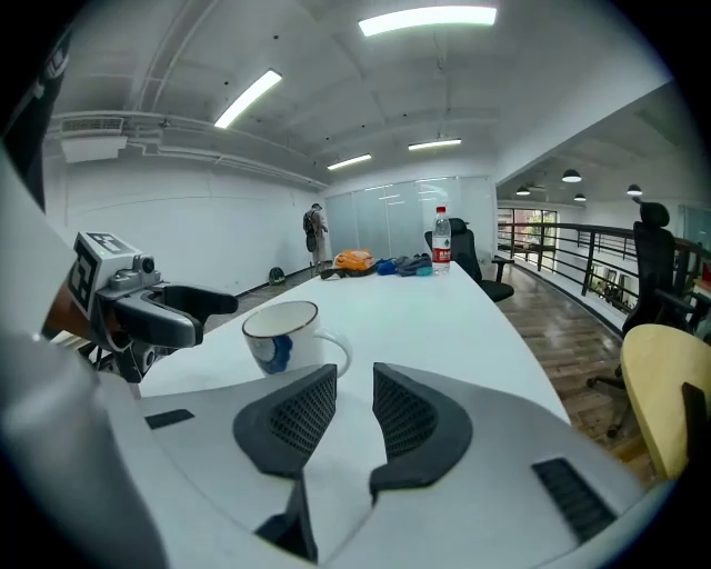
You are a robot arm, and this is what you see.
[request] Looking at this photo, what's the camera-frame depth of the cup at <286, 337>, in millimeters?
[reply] Around 142 millimeters.
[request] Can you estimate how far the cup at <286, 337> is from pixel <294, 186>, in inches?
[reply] Straight line: 224.5 inches.
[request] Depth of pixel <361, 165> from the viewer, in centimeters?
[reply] I'd estimate 489.0 centimeters.
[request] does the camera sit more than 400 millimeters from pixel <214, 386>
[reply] No.
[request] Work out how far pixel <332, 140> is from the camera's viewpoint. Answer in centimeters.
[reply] Somewhere near 398.0 centimeters.
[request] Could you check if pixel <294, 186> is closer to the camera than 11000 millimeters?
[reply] Yes.
